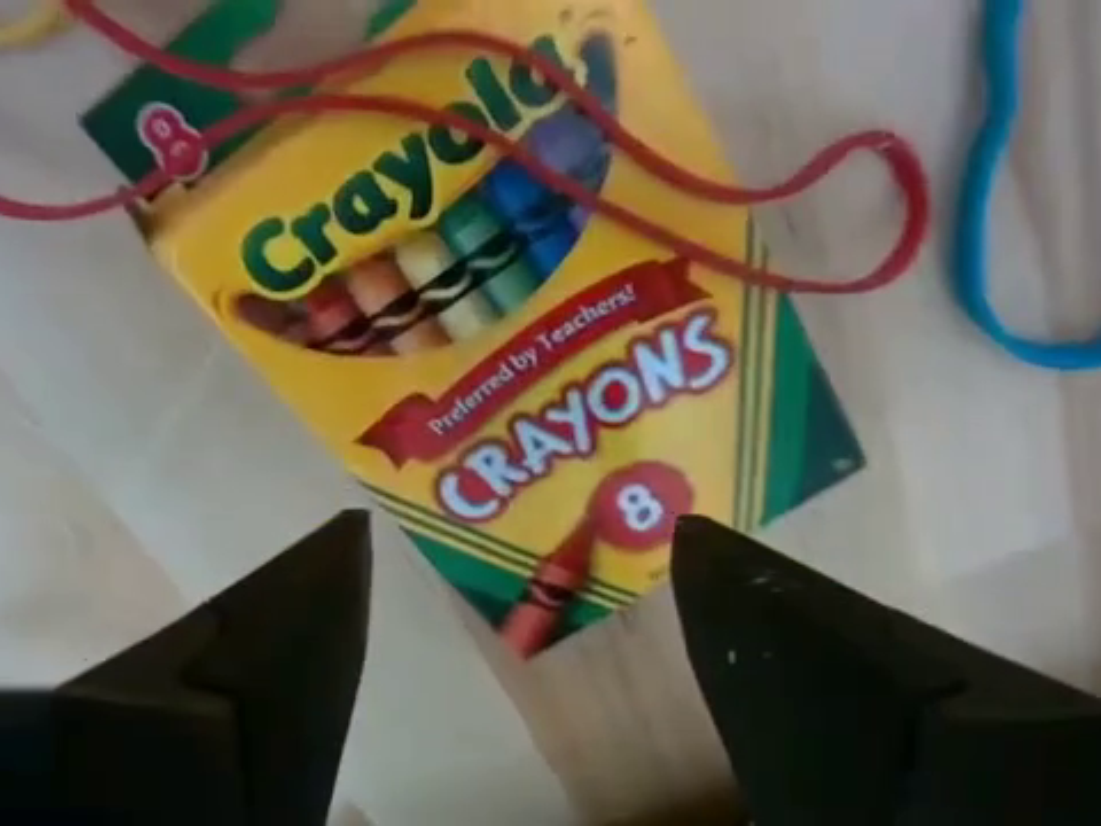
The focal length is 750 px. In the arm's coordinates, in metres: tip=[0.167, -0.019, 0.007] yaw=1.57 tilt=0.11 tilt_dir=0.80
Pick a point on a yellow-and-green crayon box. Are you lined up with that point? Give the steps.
Yellow-and-green crayon box: pixel (489, 345)
Spot straight below the gripper: (514, 495)
Error right in the picture ~ -0.004 m
Error up in the picture ~ 0.026 m
Picture right, in the arm's axes = (cos(yaw), sin(yaw)) = (cos(1.57), sin(1.57)) = (0.001, 1.000)
Picture up, in the arm's axes = (-sin(yaw), cos(yaw)) = (-1.000, 0.001)
Move = error right * picture right + error up * picture up = -0.004 * (0.001, 1.000) + 0.026 * (-1.000, 0.001) = (-0.026, -0.004) m
New position = tip + move = (0.167, -0.019) + (-0.026, -0.004) = (0.141, -0.023) m
Distance to move = sqrt((-0.026)**2 + (-0.004)**2) = 0.026 m
Lined up (within 0.02 m)? 0.026 >= 0.02, so no
